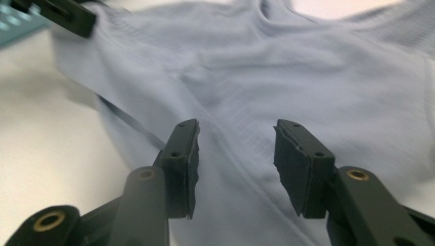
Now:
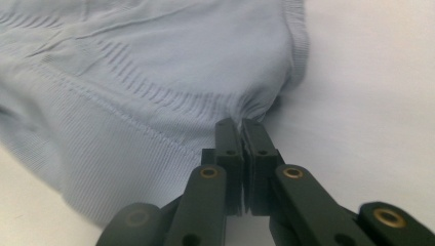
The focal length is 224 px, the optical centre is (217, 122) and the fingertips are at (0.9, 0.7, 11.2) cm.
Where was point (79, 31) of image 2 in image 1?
[206, 59]
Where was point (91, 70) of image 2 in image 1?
[214, 106]
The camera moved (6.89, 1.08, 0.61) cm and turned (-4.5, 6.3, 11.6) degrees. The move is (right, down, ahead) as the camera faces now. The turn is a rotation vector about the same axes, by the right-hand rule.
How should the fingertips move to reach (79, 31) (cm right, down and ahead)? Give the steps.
In image 1: (206, 59)
Lens distortion: small
With the camera's turn undone = (206, 59) rotated by (4.5, -6.3, -11.6) degrees = (166, 45)
Parallax in x = 166 − 79 = 87 px
Pixels from centre = 166 − 217 = -51 px
Depth = (focal length × move right − pixels from centre × move ahead) ÷ parallax = (224 × 6.89 − (-51) × 0.61) ÷ 87 = (1543.36 − (-31.11)) ÷ 87 = 1574.47 ÷ 87 = 18.1 cm
Right of the camera ≈ -11.3 cm
Down from the camera ≈ -7.5 cm
From the fingertips = (right, down, depth) − fingertips = (-11.3, -7.5, 18.1) − (0.9, 0.7, 11.2) = (-12.2, -8.2, 6.9) cm
Between the fingers? no
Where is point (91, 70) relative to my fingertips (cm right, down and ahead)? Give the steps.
In image 1: (214, 106)
Lens distortion: small
With the camera's turn undone = (214, 106) rotated by (4.5, -6.3, -11.6) degrees = (184, 92)
Parallax in x = 184 − 91 = 93 px
Pixels from centre = 184 − 217 = -33 px
Depth = (focal length × move right − pixels from centre × move ahead) ÷ parallax = (224 × 6.89 − (-33) × 0.61) ÷ 93 = (1543.36 − (-20.13)) ÷ 93 = 1563.49 ÷ 93 = 16.8 cm
Right of the camera = (x − centre x) × depth ÷ focal length = (91 − 217) × 16.8 ÷ 224 = -9.5 cm
Down from the camera = (y − centre y) × depth ÷ focal length = (70 − 122) × 16.8 ÷ 224 = -3.9 cm
From the fingertips = (right, down, depth) − fingertips = (-9.5, -3.9, 16.8) − (0.9, 0.7, 11.2) = (-10.4, -4.6, 5.6) cm
Between the fingers? no
